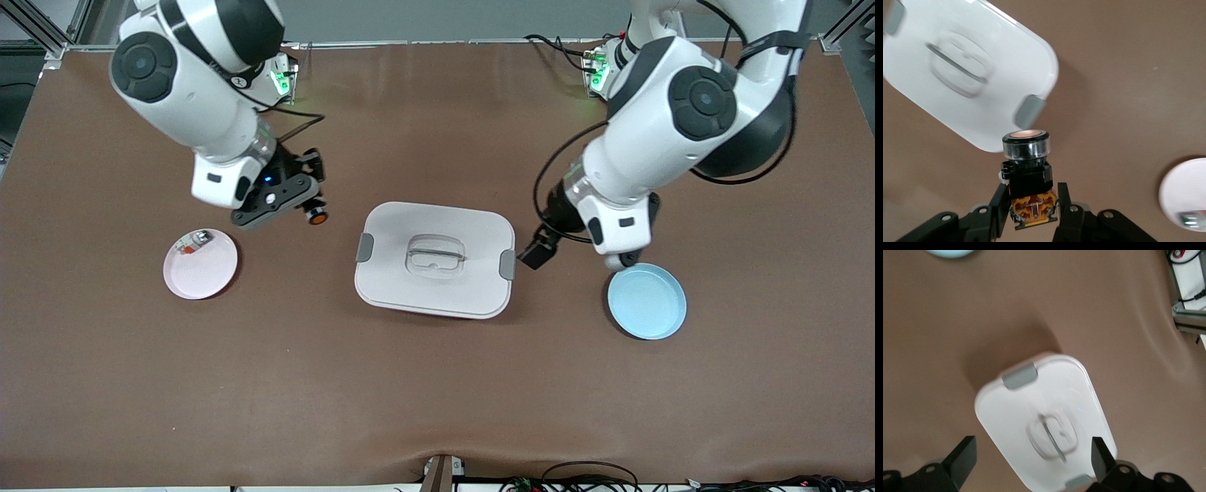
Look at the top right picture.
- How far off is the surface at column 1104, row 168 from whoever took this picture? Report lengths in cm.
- Estimated at 49.9 centimeters.
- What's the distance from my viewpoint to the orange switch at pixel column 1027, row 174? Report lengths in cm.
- I'd estimate 13.2 centimeters.
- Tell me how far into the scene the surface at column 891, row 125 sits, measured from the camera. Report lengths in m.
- The camera is 0.583 meters from the surface at column 891, row 125.
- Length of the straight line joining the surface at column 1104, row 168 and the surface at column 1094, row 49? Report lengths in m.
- Around 0.296 meters, point to point.
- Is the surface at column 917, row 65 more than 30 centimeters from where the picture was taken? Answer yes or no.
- Yes
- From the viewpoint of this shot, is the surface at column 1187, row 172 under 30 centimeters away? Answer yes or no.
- No
